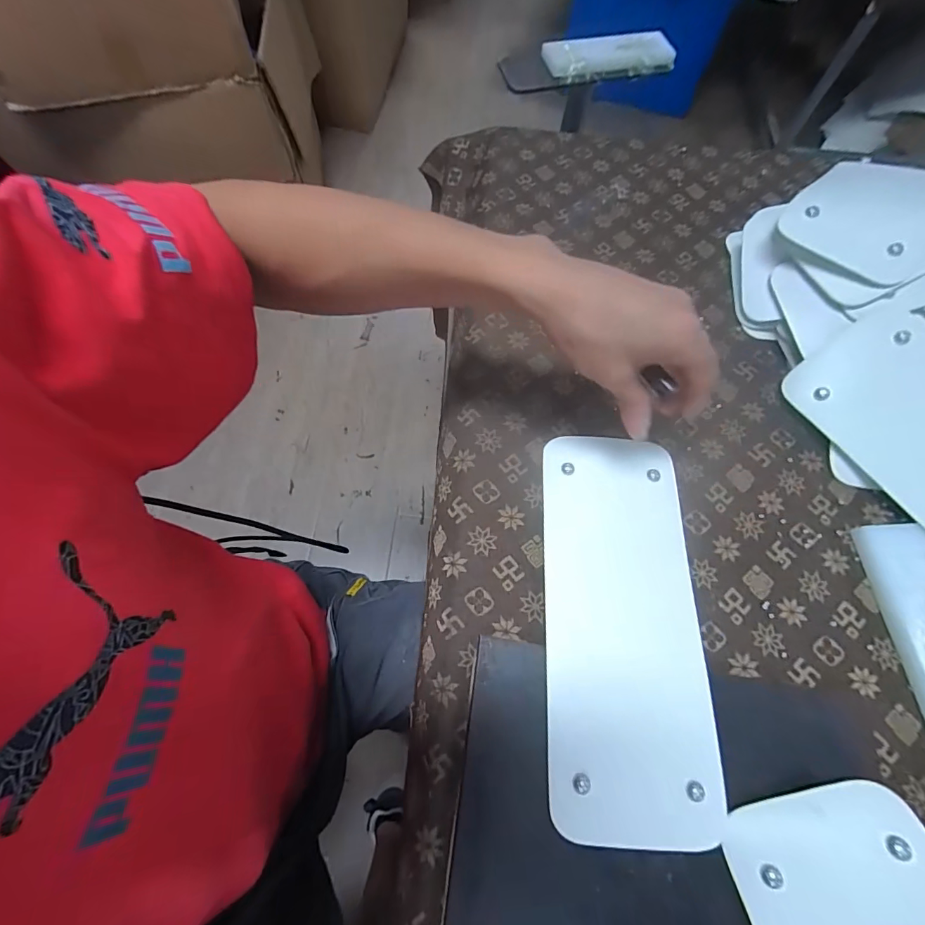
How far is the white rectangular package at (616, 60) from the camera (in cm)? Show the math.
Endpoints: (544, 63), (675, 50)
Real size ~ 20.6 cm
Apparent size = sqrt((675 - 544)**2 + (63 - 50)**2) = 132 px
Focal length ~ 440 px
Depth = focal length * real size / apparent size = 440 * 20.6 / 132 = 68.7 cm
